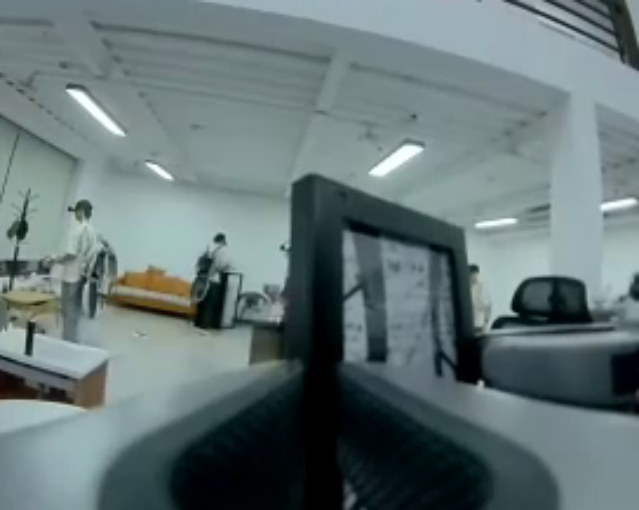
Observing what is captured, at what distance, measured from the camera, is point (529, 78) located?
176.4 centimetres

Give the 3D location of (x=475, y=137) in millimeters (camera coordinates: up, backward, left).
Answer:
(1185, -3369, -1648)

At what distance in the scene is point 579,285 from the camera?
121.3 centimetres

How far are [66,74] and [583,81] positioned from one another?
454.4 centimetres

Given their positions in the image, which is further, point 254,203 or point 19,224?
point 254,203

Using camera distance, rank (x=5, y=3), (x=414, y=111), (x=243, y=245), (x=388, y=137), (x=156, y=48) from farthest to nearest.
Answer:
(x=243, y=245)
(x=388, y=137)
(x=414, y=111)
(x=156, y=48)
(x=5, y=3)

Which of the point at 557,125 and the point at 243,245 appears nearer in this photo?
the point at 557,125

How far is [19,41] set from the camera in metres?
2.175

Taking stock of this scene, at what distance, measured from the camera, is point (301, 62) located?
2.379 m

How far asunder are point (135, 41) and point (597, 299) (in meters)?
3.533

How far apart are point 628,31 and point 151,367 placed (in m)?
5.727

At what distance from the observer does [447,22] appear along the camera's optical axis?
1.656 metres

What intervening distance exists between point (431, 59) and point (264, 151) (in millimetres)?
3286

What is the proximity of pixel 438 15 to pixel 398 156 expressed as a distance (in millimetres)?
1758

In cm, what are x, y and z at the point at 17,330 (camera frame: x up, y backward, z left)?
(-50.7, -169.6, 172.4)

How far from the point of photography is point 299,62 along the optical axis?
238.0cm

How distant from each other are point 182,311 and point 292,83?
489.2 centimetres

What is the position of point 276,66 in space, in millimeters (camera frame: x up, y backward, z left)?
(1471, -2498, 345)

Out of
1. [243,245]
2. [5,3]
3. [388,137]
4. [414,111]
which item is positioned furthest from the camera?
[243,245]

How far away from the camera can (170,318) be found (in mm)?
6102

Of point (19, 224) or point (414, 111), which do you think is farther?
point (19, 224)

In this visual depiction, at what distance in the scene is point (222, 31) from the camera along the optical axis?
6.750 feet

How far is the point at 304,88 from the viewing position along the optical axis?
2.803 meters
